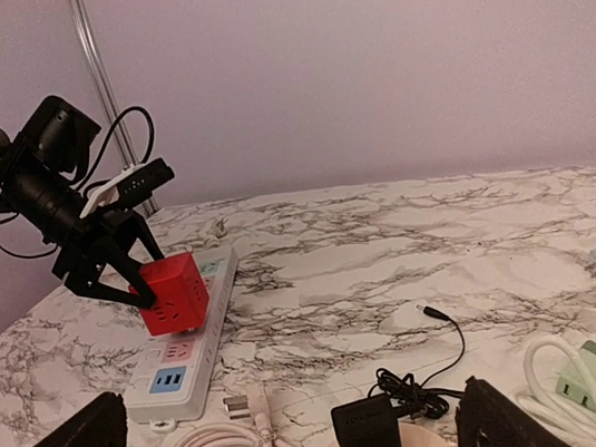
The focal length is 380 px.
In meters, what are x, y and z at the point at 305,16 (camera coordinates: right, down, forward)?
(0.017, -0.383, 0.643)

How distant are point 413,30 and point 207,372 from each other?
601 mm

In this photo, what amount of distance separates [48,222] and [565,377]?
46.5 centimetres

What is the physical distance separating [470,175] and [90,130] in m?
0.587

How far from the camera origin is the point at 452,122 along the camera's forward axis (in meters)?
0.629

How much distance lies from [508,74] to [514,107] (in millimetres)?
59

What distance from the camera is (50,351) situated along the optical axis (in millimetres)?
474

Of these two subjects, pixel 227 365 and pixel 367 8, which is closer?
pixel 227 365

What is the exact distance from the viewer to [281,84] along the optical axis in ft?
2.386

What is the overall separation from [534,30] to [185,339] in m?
0.679

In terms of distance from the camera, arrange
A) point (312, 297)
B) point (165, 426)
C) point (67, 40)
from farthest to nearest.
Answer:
point (67, 40)
point (312, 297)
point (165, 426)

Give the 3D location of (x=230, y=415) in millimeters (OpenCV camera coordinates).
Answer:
(-60, 172, 312)

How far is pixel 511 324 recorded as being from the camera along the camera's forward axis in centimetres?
31.0

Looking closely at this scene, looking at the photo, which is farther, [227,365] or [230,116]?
[230,116]

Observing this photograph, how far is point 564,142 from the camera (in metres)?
0.554

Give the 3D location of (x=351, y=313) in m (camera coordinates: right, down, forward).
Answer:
(0.057, 0.096, 0.399)

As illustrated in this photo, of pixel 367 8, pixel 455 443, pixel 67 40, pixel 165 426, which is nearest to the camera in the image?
pixel 455 443

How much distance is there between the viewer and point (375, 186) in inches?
27.63

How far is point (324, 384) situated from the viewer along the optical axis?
12.66 inches

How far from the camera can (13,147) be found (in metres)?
0.307

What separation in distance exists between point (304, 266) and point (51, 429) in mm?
381

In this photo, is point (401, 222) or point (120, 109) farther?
point (120, 109)

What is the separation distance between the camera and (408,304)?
38.6 cm
